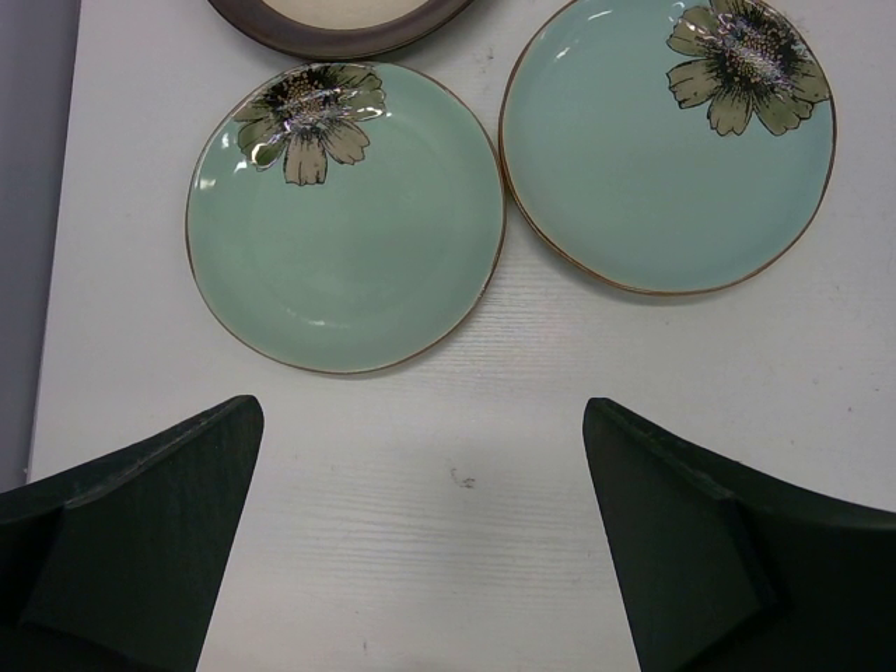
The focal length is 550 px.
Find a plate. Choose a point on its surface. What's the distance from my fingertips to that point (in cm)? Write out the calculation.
Where the fingertips would meet: at (421, 407), depth ~ 14.9 cm
Plate: at (669, 126), depth ~ 33.9 cm
Forward = object depth - fingertip depth = 33.9 - 14.9 = 19.0 cm
Right of the fingertips ~ 14.8 cm
Down from the fingertips ~ -15.3 cm
Straight-line distance = sqrt(forward**2 + right**2 + down**2) = sqrt(19.0**2 + 14.8**2 + (-15.3)**2) = 28.5 cm
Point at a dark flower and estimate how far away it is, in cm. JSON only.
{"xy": [753, 66], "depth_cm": 33.3}
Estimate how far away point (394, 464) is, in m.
0.34
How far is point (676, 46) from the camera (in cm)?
33.9
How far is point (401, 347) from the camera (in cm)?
32.6
